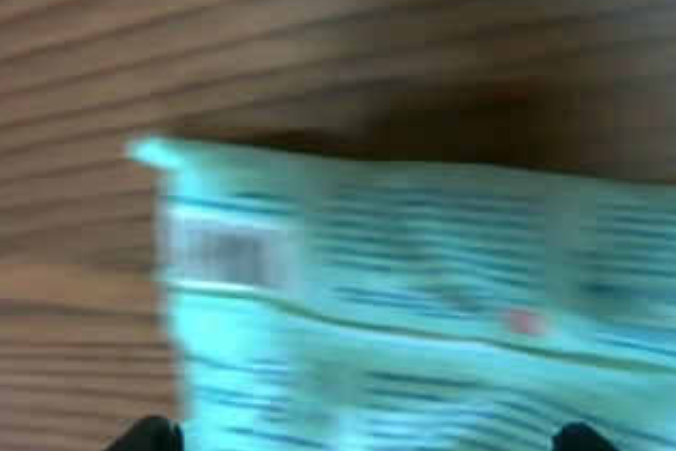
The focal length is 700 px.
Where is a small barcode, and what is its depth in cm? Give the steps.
Pixel: (226, 254)
Edge pixels: (226, 283), (233, 221)
Size in pixels = sqrt((233 - 226)^2 + (283 - 221)^2) = 62 px
Real size ≈ 1.3 cm
Depth = focal length * real size / size in pixels = 700 * 1.3 / 62 = 14.7 cm
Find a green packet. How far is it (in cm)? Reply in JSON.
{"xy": [430, 310], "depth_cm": 13.2}
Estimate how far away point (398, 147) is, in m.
0.147
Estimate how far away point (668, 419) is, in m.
0.126
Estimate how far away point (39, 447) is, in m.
0.188
